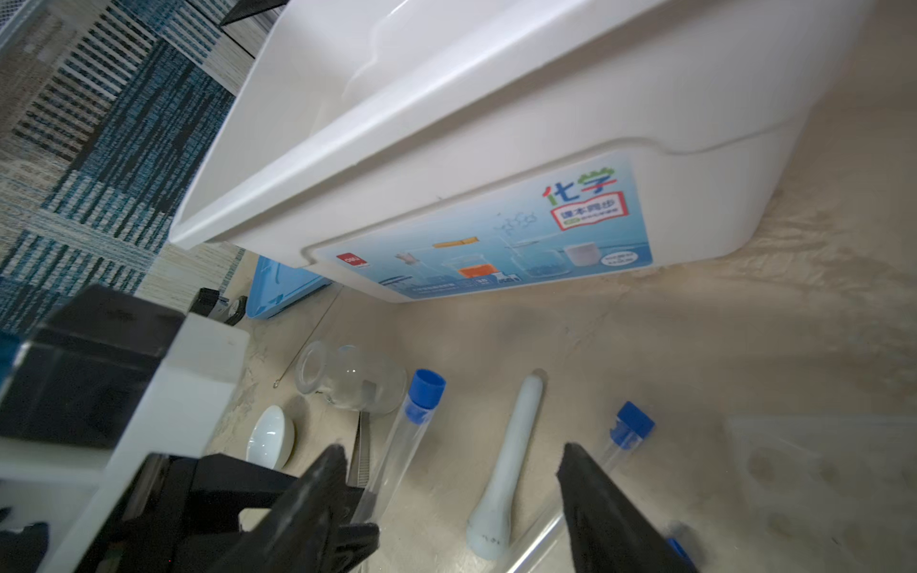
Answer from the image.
From the pestle located at [511, 445], is the gripper toward the left or right edge of the image? Answer in JSON. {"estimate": "left"}
From the camera's view, does the gripper sit left or right of the small white bowl located at [271, 440]? Answer in JSON. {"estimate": "right"}
Is the small white bowl located at [271, 440] supposed to come closer to the camera or go farther from the camera to get to the pestle located at [511, 445]? Answer in JSON. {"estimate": "closer"}
